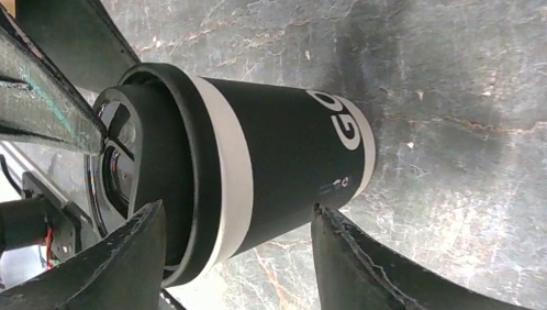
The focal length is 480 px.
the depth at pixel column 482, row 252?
21.1 centimeters, roughly.

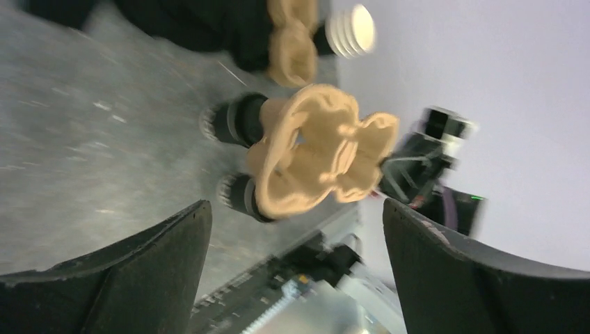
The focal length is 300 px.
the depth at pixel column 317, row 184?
27.6 centimeters, roughly.

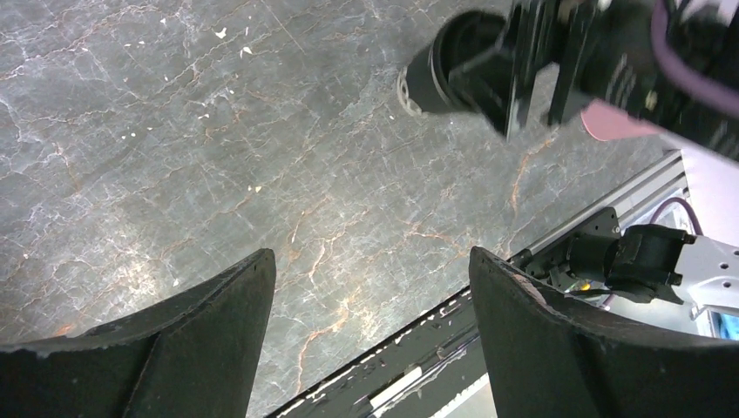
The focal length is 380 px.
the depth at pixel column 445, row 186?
44.9 centimeters, roughly.

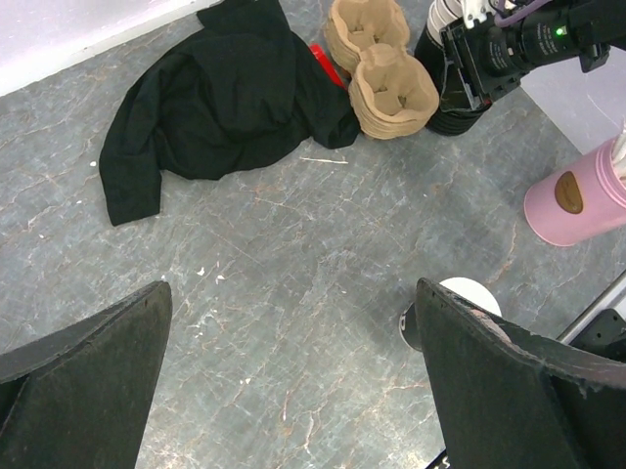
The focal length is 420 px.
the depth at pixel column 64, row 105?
55.8 centimeters, roughly.

